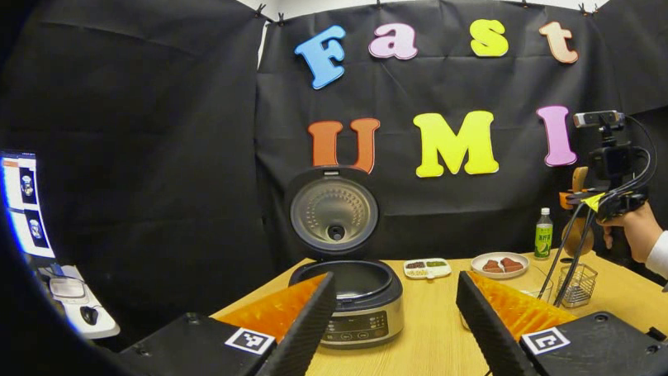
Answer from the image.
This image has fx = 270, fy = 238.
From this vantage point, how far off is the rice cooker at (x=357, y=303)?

40.6 cm

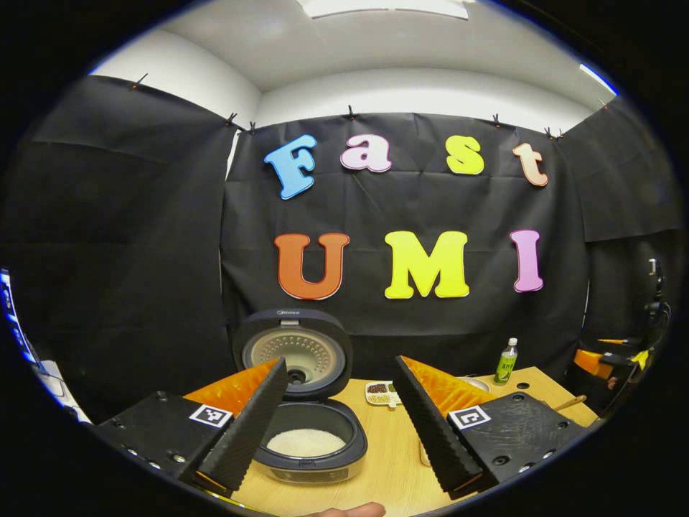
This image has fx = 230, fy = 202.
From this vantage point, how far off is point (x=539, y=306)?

71.2 cm

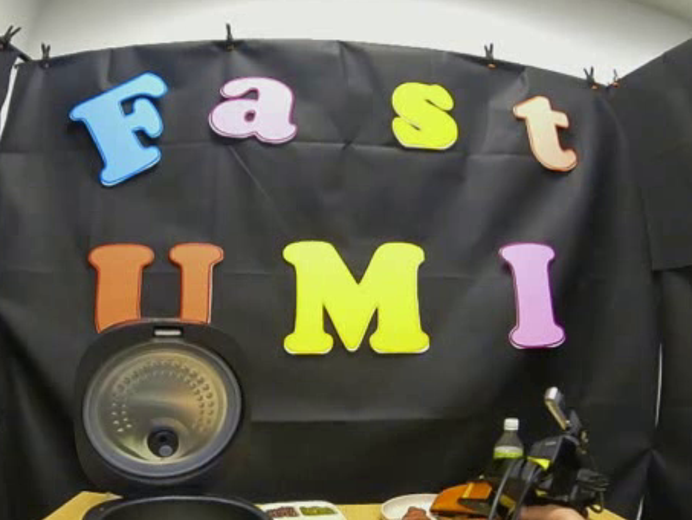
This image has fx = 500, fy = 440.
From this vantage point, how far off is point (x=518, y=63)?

141.0 cm

